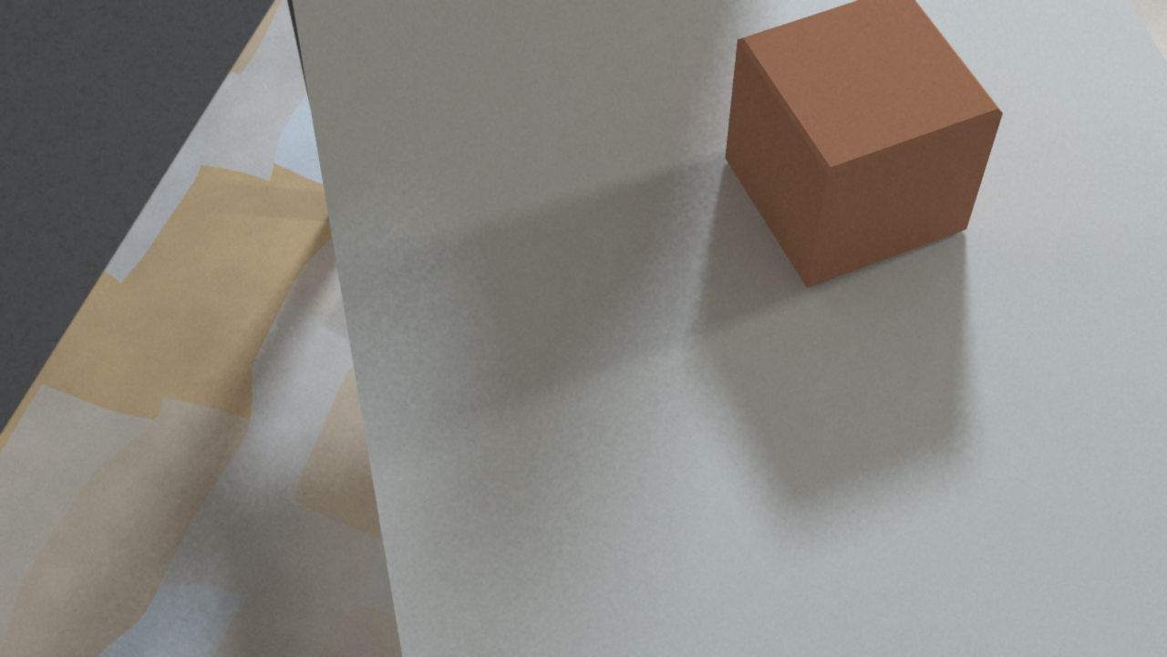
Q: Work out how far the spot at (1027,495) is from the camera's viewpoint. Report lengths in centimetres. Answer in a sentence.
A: The scene depth at the spot at (1027,495) is 31.9 cm.
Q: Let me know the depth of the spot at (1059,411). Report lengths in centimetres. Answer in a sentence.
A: Looking through the camera, the spot at (1059,411) is about 33.0 cm away.
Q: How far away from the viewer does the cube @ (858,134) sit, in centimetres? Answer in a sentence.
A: The cube @ (858,134) is at a depth of 31.9 cm.
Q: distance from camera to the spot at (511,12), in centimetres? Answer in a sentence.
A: Measured from the camera, the spot at (511,12) is 39.5 cm away.
